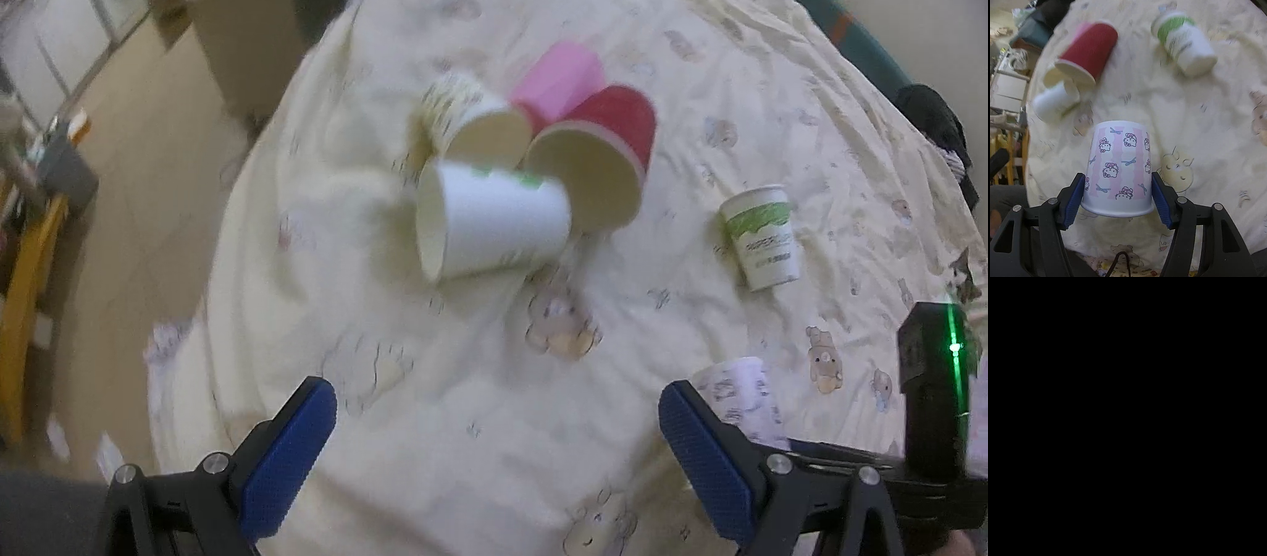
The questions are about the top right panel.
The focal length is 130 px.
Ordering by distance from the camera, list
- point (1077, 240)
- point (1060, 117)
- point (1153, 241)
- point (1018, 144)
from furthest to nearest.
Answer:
point (1018, 144) > point (1060, 117) > point (1077, 240) > point (1153, 241)

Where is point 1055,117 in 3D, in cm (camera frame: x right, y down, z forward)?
(-14.4, -4.3, 23.1)

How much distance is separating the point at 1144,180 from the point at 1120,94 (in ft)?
0.483

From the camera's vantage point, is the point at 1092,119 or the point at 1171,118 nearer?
the point at 1171,118

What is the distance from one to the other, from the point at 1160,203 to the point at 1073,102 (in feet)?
0.705

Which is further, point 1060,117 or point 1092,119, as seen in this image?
point 1060,117

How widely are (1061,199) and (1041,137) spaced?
0.825 feet

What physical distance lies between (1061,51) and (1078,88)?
169 millimetres

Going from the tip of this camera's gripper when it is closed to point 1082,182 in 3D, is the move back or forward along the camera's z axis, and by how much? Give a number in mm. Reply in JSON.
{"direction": "back", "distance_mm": 28}

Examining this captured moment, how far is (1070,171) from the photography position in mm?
204

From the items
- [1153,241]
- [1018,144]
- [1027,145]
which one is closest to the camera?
[1153,241]

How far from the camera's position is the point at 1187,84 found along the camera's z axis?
0.151 meters

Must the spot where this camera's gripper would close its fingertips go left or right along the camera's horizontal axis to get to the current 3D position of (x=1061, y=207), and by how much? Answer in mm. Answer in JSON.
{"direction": "left", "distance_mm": 31}

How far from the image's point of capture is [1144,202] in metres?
0.092

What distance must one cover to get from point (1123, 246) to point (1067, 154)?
19.1cm

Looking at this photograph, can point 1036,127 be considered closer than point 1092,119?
No

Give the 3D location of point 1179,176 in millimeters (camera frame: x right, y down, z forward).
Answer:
(56, 41, 131)

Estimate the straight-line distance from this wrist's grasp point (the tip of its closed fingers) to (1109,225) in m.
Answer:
0.102

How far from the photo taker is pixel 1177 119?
152 millimetres

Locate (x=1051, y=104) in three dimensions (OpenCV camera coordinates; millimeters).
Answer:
(-140, -63, 206)

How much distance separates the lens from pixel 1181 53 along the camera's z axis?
11.9 cm

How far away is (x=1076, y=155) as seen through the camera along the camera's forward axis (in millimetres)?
215

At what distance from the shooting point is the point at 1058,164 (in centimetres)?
23.0

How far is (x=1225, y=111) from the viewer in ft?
0.411

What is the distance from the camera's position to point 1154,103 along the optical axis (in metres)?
0.170

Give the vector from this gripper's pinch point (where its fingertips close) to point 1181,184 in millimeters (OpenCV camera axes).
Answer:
(68, 9, 0)

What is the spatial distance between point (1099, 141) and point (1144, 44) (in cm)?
19.5
